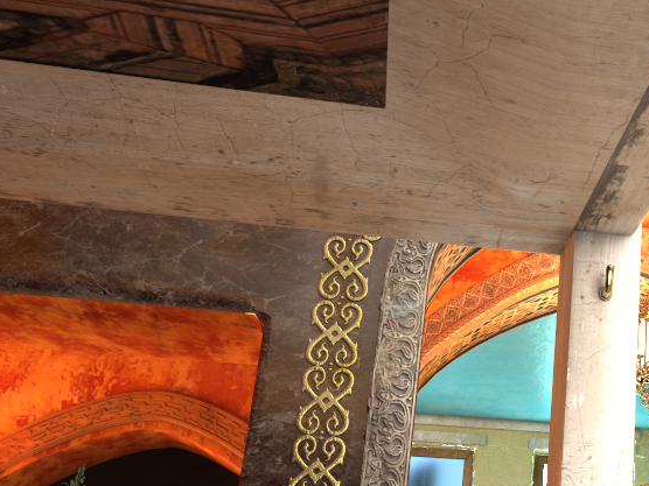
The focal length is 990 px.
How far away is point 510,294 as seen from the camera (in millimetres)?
8425

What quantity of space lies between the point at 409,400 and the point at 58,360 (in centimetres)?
429

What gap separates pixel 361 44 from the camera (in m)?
2.43

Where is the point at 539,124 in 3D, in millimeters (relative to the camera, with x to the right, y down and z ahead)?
(516, -298, 2440)

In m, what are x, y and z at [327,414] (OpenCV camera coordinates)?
(0.03, 0.84, 5.01)

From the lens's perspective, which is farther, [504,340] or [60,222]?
[504,340]

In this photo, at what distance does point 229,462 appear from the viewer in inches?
321

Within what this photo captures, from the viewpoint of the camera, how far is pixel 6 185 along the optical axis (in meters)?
3.30

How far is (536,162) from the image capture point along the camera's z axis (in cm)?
264

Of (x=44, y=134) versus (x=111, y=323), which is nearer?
(x=44, y=134)

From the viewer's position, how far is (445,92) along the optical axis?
250 centimetres

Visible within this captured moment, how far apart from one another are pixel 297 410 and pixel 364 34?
9.68 ft

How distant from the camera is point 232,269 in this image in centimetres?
530

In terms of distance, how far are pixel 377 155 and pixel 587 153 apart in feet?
1.98

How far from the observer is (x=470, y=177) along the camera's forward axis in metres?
2.85

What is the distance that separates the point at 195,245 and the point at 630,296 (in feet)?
9.36

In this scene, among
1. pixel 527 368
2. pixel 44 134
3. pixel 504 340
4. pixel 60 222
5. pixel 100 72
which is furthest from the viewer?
pixel 527 368

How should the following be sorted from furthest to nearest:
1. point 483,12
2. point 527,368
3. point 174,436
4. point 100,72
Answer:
point 527,368 > point 174,436 > point 100,72 > point 483,12

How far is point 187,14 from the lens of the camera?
7.99 ft

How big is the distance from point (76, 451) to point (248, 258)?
3743mm

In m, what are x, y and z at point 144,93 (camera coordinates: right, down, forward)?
(-0.44, -0.38, 2.80)

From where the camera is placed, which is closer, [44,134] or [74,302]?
[44,134]

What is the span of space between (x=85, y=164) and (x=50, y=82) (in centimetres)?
31
